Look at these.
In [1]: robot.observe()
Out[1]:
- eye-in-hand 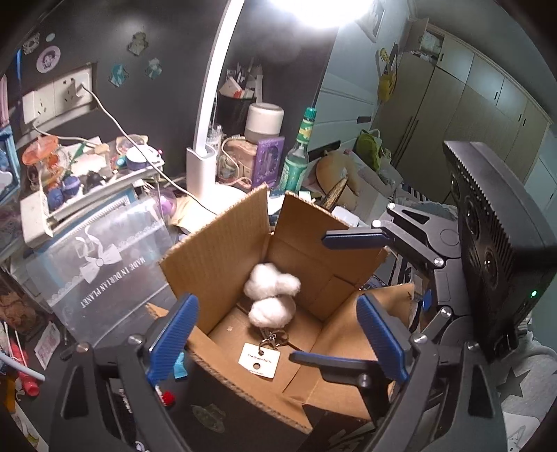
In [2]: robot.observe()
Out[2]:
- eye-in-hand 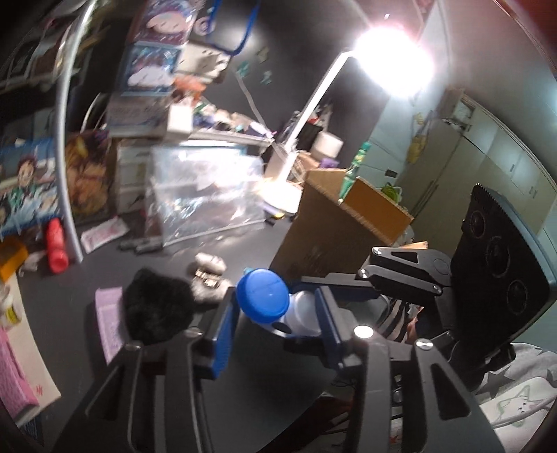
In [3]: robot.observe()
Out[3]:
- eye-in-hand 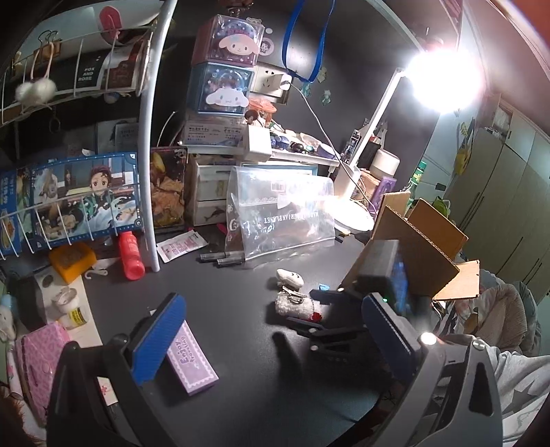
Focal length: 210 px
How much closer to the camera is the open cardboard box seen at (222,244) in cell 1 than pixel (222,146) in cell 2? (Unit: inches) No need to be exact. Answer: 6 in
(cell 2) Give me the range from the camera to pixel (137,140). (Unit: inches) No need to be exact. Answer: 10 in
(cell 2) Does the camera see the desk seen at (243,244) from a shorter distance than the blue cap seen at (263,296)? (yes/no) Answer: No
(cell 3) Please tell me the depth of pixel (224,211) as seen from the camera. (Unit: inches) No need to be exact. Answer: 16 in
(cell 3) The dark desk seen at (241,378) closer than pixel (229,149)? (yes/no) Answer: Yes
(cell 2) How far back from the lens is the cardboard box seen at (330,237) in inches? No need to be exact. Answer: 10 in
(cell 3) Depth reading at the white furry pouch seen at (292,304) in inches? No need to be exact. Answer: 11 in
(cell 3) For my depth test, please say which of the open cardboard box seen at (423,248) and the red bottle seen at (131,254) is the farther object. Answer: The red bottle
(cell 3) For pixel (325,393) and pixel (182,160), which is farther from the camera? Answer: Pixel (182,160)
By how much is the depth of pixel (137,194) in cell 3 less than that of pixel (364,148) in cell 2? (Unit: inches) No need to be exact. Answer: 11 in
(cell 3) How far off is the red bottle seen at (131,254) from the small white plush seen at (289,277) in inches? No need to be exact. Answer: 10 in
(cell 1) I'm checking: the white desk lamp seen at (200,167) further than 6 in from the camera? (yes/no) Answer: Yes
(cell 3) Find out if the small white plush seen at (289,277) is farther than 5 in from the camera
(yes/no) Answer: Yes
